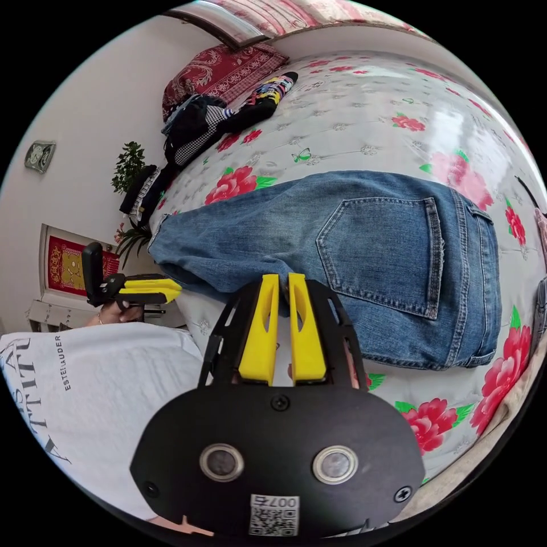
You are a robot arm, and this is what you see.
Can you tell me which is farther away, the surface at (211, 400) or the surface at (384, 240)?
the surface at (384, 240)

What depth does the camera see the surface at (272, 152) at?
approximately 14.4 inches

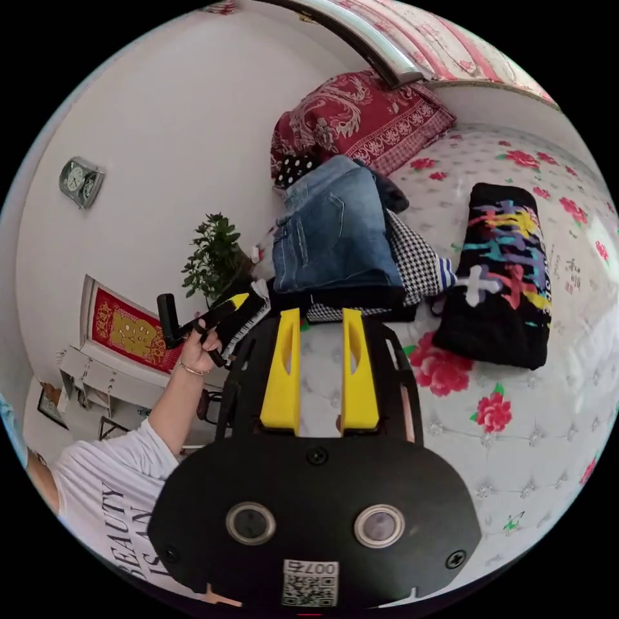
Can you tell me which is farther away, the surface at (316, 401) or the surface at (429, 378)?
the surface at (316, 401)

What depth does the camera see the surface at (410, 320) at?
approximately 17.4 inches

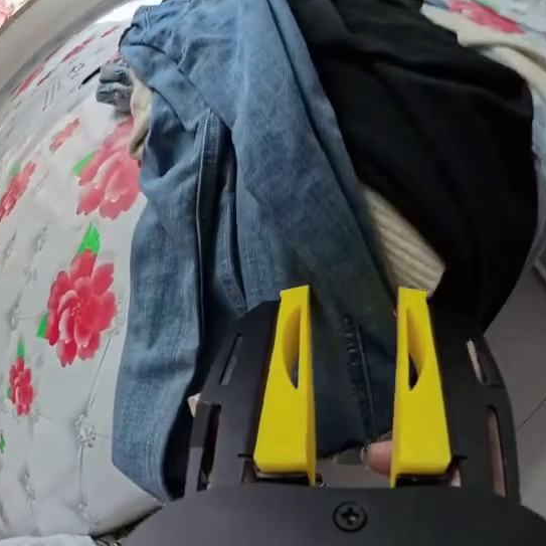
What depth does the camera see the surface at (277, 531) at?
approximately 1.6 inches

